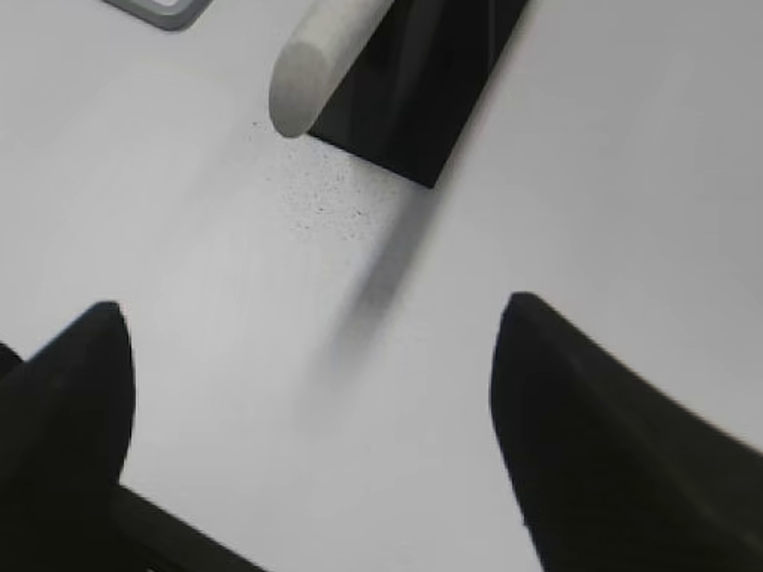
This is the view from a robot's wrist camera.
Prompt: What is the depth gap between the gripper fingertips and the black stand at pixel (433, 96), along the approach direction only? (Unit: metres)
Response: 0.270m

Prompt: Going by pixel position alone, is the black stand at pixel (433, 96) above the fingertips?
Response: Yes

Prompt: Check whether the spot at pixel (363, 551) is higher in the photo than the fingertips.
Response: No

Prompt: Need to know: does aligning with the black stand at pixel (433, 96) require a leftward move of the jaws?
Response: No

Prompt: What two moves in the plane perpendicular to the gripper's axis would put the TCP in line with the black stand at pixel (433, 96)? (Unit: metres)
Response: 0.065m to the right, 0.036m down

